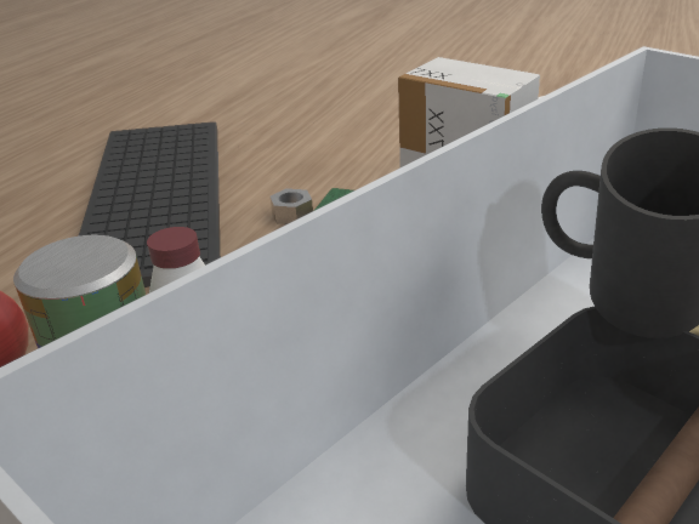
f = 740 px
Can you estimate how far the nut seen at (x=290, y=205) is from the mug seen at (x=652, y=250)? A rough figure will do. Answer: Approximately 0.41 m.
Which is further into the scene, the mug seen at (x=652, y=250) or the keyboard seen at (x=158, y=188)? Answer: The keyboard is further.
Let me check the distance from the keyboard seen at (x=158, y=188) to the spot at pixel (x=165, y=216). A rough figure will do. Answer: About 0.07 m apart.
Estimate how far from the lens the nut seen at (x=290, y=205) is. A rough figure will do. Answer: Maybe 0.74 m.
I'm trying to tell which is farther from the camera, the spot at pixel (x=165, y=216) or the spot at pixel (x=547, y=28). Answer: I'd go with the spot at pixel (x=547, y=28).
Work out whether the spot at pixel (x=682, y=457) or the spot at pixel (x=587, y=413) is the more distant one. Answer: The spot at pixel (x=587, y=413), I'd say.
